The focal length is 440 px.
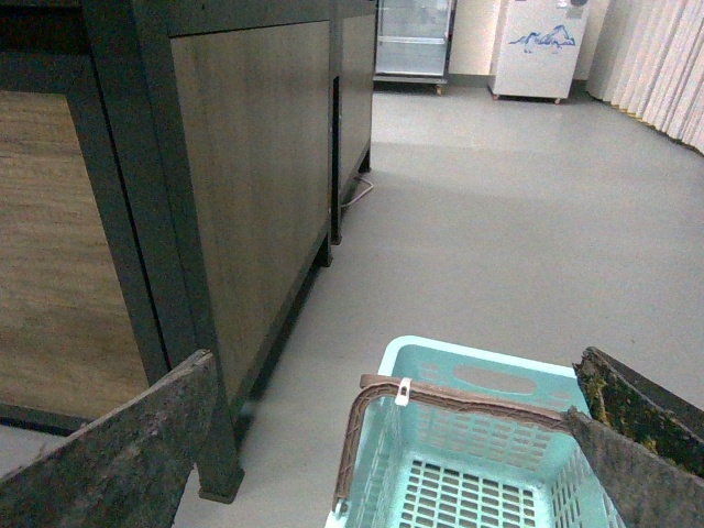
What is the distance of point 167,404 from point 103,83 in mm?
326

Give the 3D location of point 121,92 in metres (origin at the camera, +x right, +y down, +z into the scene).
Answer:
(-0.171, -0.131, 0.323)

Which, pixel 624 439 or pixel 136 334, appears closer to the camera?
pixel 624 439

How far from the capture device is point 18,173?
39.3cm

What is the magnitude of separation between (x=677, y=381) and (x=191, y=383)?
95.5 centimetres

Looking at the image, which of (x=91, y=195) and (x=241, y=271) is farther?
(x=241, y=271)

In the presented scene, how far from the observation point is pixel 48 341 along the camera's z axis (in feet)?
1.679

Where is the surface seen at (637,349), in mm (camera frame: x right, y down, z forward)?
(559, 155, 851)

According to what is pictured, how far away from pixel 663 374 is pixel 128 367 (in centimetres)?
88.8

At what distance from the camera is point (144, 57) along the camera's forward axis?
1.017 feet

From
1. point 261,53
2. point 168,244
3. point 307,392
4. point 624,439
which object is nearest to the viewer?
point 624,439

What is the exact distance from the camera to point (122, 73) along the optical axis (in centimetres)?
31.5

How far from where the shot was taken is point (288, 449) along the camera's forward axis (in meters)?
0.661

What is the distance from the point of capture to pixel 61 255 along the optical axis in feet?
1.425

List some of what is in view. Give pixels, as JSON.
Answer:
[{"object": "basket", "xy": [474, 370]}]

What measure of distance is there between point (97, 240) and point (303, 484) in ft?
1.402

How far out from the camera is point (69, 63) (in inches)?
12.55

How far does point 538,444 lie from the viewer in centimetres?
56.8
